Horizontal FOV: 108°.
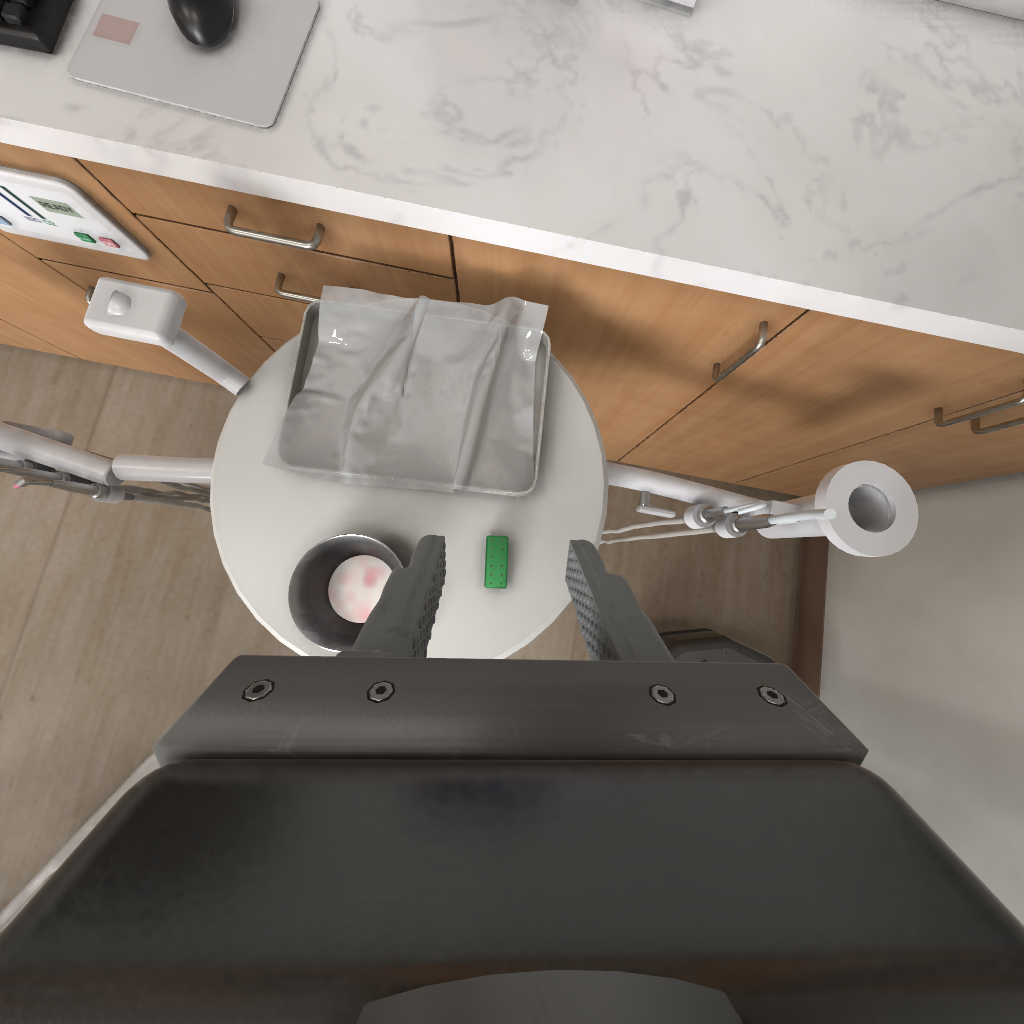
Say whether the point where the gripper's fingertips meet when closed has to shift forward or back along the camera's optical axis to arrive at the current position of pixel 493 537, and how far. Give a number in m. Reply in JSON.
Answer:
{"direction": "forward", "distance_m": 0.265}

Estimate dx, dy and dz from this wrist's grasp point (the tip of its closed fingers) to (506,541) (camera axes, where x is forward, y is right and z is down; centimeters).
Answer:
(26.6, -0.4, 1.4)

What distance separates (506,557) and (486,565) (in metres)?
0.025

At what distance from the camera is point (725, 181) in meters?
0.415

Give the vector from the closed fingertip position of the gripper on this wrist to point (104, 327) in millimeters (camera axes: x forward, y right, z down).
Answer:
(161, -354, -181)

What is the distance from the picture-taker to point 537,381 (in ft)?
1.534

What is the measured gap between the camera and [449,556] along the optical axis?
1.431ft

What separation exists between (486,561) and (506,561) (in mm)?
23

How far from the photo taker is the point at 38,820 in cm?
105.9

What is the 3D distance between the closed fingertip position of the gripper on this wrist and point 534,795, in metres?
0.115

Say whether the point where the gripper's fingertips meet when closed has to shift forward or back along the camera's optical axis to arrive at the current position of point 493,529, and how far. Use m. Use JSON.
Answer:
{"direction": "forward", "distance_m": 0.281}

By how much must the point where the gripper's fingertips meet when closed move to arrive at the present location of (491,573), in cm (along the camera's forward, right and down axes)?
(26.0, -2.1, 5.0)

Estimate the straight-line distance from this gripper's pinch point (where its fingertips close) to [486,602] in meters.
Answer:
0.284

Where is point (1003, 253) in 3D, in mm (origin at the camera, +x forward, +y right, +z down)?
(422, 559, -294)

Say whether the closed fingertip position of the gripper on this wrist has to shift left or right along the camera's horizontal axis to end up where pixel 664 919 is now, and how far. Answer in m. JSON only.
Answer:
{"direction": "right", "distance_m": 0.018}

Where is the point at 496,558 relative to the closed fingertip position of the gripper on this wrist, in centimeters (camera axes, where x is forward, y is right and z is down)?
(26.2, -1.5, 3.3)

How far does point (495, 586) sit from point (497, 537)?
56 mm

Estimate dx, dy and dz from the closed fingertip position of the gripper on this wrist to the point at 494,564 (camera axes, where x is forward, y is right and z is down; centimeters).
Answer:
(26.1, -1.8, 4.0)

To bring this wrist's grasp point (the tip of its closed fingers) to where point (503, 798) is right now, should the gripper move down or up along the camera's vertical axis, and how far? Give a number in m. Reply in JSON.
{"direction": "down", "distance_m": 0.018}

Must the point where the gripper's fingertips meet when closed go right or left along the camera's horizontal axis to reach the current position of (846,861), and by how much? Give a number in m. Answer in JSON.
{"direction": "right", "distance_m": 0.042}
